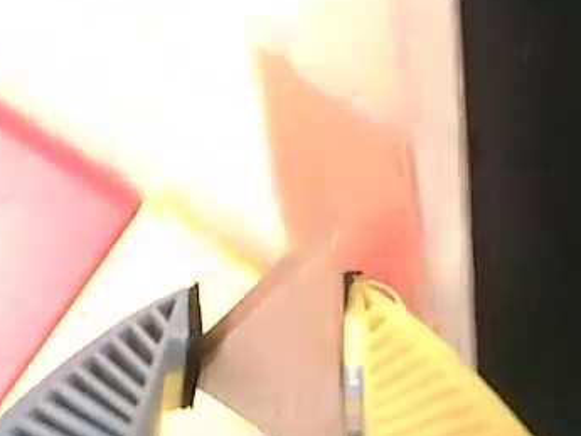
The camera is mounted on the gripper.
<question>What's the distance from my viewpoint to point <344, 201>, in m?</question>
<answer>0.151 m</answer>
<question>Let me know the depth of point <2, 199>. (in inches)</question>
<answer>5.5 in</answer>
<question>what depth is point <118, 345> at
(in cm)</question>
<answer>11.0 cm</answer>
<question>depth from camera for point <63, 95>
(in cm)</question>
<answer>13.7 cm</answer>
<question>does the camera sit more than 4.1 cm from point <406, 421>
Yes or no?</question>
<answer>Yes</answer>
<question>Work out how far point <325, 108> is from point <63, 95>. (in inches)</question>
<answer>1.9 in</answer>
